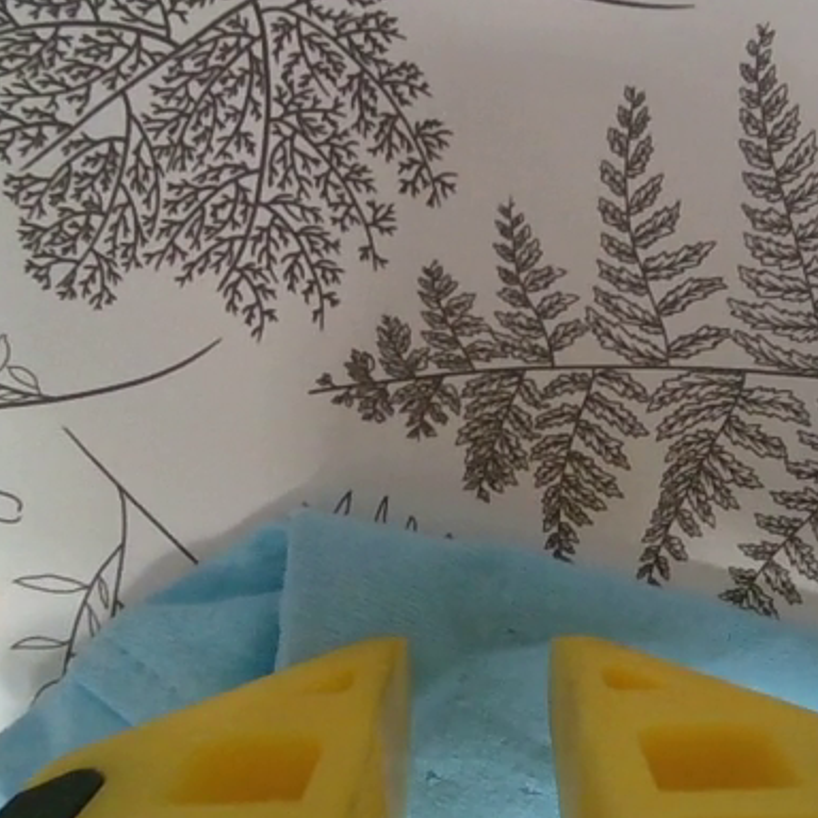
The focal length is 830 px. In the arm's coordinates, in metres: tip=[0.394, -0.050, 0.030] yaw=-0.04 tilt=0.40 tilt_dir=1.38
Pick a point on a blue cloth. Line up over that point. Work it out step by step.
Blue cloth: pixel (318, 582)
Where the gripper would land: (476, 644)
Offset right in the image ≈ -0.019 m
Offset up in the image ≈ 0.009 m
Image right, in the arm's axes = (cos(yaw), sin(yaw)) = (cos(-0.04), sin(-0.04)) = (0.999, -0.040)
Image up, in the arm's axes = (-sin(yaw), cos(yaw)) = (0.040, 0.999)
Move = offset right × image right + offset up × image up = -0.019 × (0.999, -0.040) + 0.009 × (0.040, 0.999) = (-0.019, 0.010) m
Target = tip + move = (0.394, -0.050) + (-0.019, 0.010) = (0.375, -0.040) m
Distance to move = √((-0.019)² + 0.010²) = 0.021 m
Already lined up (within 0.02 m)? 0.021 ≥ 0.02, so no
